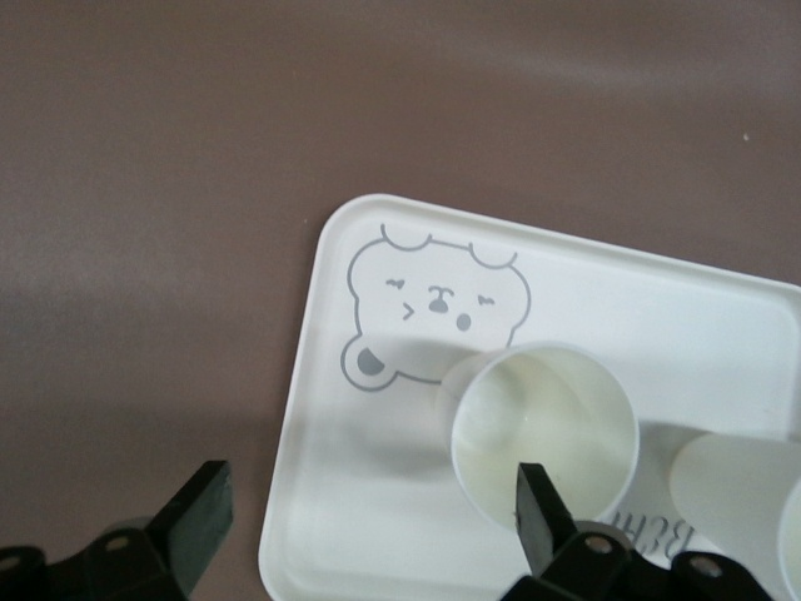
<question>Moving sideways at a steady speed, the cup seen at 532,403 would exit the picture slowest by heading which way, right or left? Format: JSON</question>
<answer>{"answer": "left"}</answer>
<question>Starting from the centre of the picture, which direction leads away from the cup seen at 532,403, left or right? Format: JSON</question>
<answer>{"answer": "left"}</answer>
